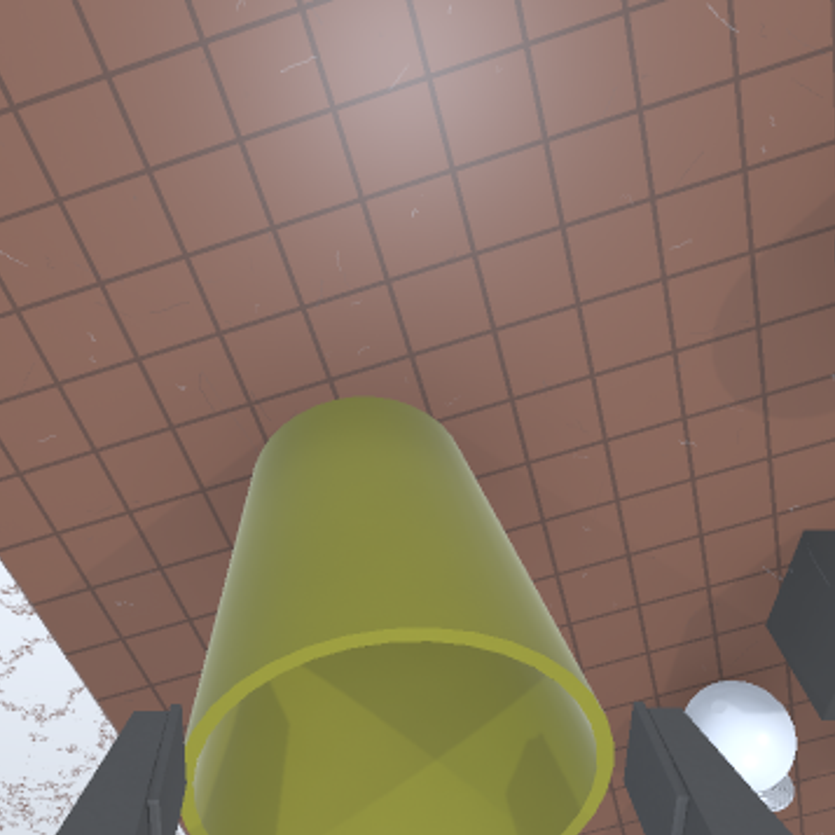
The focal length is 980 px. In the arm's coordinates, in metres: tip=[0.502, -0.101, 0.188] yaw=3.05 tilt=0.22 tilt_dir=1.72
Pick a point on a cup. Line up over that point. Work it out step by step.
Cup: pixel (384, 719)
Going straight down, the gripper lands at: (350, 351)
Gap right in the image: about 0.005 m
Gap up in the image: about -0.071 m
Image right, in the arm's axes = (cos(yaw), sin(yaw)) = (cos(3.05), sin(3.05)) = (-0.996, 0.091)
Image up, in the arm's axes = (-sin(yaw), cos(yaw)) = (-0.091, -0.996)
Move = gap right * image right + gap up * image up = 0.005 * (-0.996, 0.091) + (-0.071) * (-0.091, -0.996) = (0.001, 0.071) m
Goal = tip + move = (0.502, -0.101) + (0.001, 0.071) = (0.503, -0.030) m
Distance to move = sqrt(0.001^2 + 0.071^2) = 0.071 m
Already lined up (within 0.02 m)? 0.071 >= 0.02, so no
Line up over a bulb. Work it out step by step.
Bulb: pixel (749, 735)
Going straight down, the gripper lands at: (350, 351)
Gap right in the image: about 0.112 m
Gap up in the image: about -0.112 m
Image right, in the arm's axes = (cos(yaw), sin(yaw)) = (cos(3.05), sin(3.05)) = (-0.996, 0.091)
Image up, in the arm's axes = (-sin(yaw), cos(yaw)) = (-0.091, -0.996)
Move = gap right * image right + gap up * image up = 0.112 * (-0.996, 0.091) + (-0.112) * (-0.091, -0.996) = (-0.101, 0.122) m
Goal = tip + move = (0.502, -0.101) + (-0.101, 0.122) = (0.401, 0.021) m
Distance to move = sqrt((-0.101)^2 + 0.122^2) = 0.158 m
Already lined up (within 0.02 m)? 0.158 >= 0.02, so no
